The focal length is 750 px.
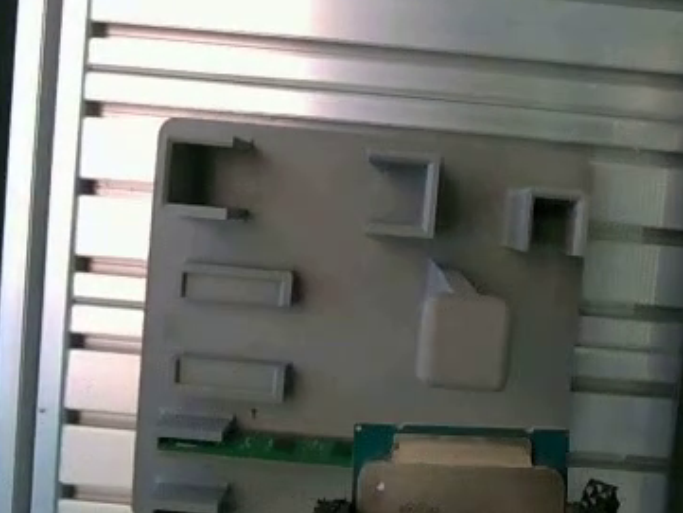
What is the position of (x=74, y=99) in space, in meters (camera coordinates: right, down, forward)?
(-0.134, -0.080, 0.389)

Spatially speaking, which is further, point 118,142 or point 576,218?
point 118,142

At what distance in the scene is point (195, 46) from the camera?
1.261ft

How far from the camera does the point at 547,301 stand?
14.67 inches

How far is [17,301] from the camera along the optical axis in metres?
0.400

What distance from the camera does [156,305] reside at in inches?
15.23

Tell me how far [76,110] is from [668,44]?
0.301 metres

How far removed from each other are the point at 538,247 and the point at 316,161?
0.118 metres

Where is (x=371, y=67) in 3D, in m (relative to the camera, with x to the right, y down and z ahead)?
(0.016, -0.096, 0.376)

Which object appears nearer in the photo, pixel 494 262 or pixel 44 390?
pixel 494 262

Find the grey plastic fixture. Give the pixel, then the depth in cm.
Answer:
[358, 320], 38.0 cm

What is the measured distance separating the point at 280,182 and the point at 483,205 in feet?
0.334

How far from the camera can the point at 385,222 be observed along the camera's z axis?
0.337 m

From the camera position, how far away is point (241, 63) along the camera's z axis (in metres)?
0.383

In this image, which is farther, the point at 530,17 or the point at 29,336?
the point at 29,336

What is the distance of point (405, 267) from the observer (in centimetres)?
37.6

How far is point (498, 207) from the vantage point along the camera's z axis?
37.1 cm

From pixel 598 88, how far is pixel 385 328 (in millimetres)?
163

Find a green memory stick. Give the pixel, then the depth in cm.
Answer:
[273, 445], 37.4 cm
